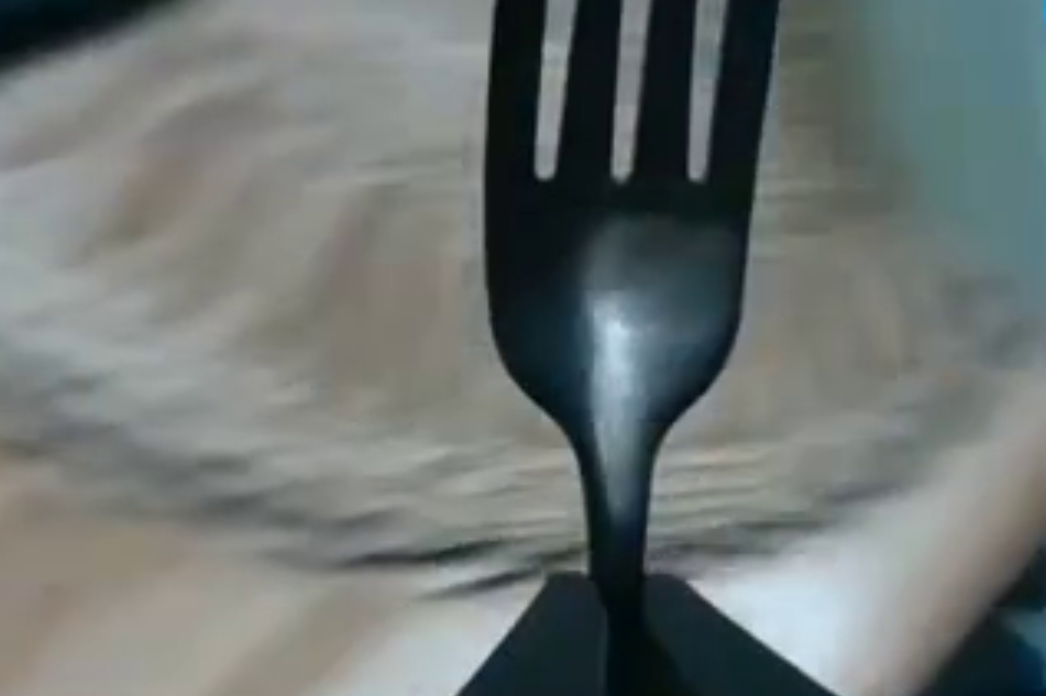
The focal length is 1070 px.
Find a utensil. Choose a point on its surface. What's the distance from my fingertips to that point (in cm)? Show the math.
Where the fingertips would meet: at (621, 632), depth ≈ 11.0 cm
Utensil: at (615, 252), depth ≈ 9.7 cm
Forward = object depth − fingertip depth = 9.7 − 11.0 = -1.3 cm
Right of the fingertips ≈ -0.2 cm
Down from the fingertips ≈ -3.7 cm
Total distance = √(forward² + right² + down²) = √((-1.3)² + (-0.2)² + (-3.7)²) = 3.9 cm
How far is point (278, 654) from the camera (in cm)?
22.0
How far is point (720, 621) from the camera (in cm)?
9.4
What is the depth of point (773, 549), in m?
0.290
